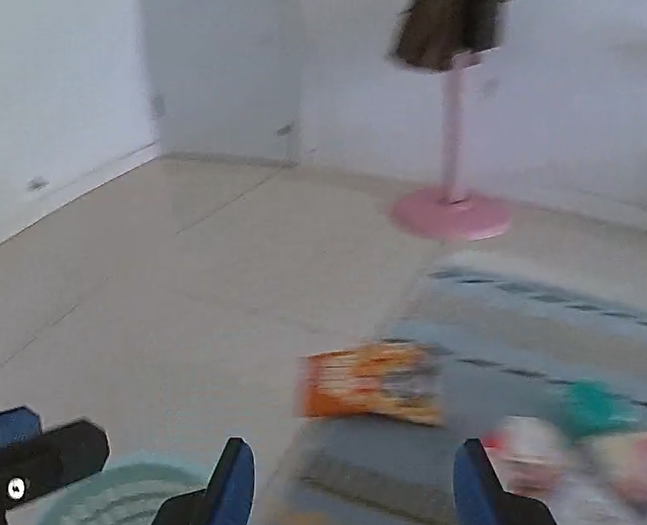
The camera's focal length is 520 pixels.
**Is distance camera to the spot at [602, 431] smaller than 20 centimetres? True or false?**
false

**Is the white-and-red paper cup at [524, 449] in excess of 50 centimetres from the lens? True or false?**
false

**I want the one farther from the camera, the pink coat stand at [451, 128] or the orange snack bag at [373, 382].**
pink coat stand

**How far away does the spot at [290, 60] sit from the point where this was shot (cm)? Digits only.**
189.2

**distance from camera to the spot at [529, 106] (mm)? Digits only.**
1536

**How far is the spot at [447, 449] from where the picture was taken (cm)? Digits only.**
34.8

